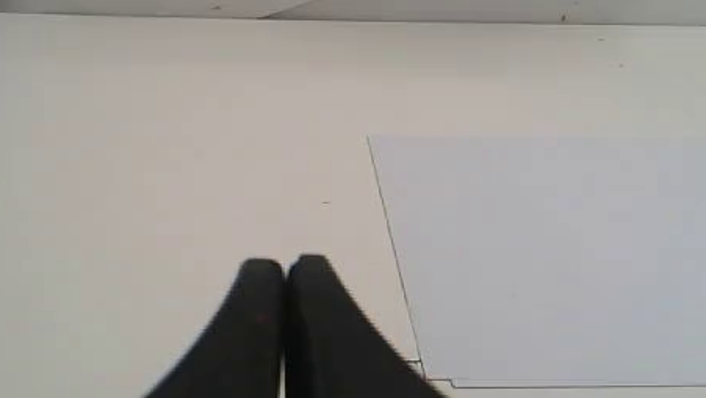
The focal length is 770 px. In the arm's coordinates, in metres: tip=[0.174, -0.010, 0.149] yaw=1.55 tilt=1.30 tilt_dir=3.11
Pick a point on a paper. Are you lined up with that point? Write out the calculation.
Paper: at (587, 257)
Spot straight below the gripper: below the image
Gap right in the image ~ 0.184 m
Gap up in the image ~ 0.237 m
Image right, in the arm's axes = (cos(yaw), sin(yaw)) = (cos(1.55), sin(1.55)) = (0.021, 1.000)
Image up, in the arm's axes = (-sin(yaw), cos(yaw)) = (-1.000, 0.021)
Move = gap right * image right + gap up * image up = 0.184 * (0.021, 1.000) + 0.237 * (-1.000, 0.021) = (-0.233, 0.189) m
New position = tip + move = (0.174, -0.010) + (-0.233, 0.189) = (-0.059, 0.179) m
Distance to move = sqrt((-0.233)**2 + 0.189**2) = 0.300 m
Lined up (within 0.02 m)? 0.300 >= 0.02, so no
